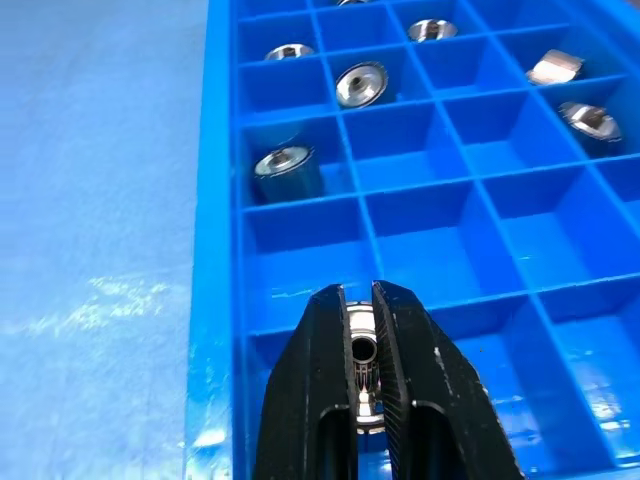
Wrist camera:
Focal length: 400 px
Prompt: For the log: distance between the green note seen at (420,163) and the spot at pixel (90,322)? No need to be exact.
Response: This image doesn't seem to have a green note in it.

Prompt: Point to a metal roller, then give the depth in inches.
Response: (362,352), 4 inches

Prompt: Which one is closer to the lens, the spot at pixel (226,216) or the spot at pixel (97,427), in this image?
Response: The spot at pixel (226,216).

